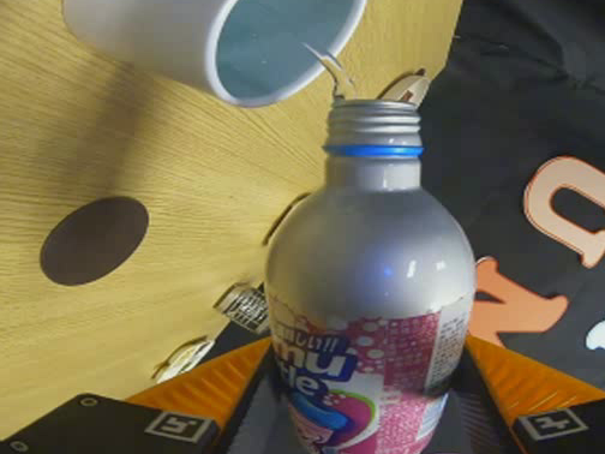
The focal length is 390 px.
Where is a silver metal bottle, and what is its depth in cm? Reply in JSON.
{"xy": [370, 262], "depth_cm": 10.0}
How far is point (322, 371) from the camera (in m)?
0.11
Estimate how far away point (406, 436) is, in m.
0.12
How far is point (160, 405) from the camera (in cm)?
8.6
